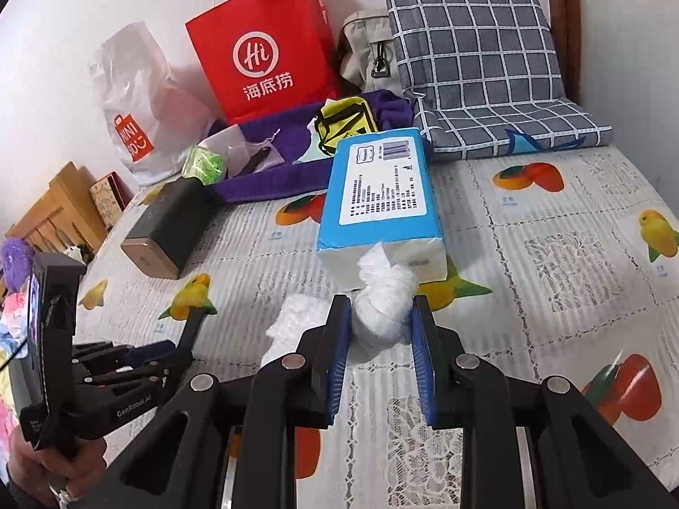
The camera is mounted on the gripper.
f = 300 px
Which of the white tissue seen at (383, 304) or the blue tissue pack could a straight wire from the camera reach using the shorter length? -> The white tissue.
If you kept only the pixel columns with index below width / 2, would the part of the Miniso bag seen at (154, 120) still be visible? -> Yes.
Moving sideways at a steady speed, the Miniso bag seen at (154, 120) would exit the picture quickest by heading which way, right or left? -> Left.
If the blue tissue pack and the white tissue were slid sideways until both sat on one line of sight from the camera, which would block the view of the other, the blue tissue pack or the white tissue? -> The white tissue.
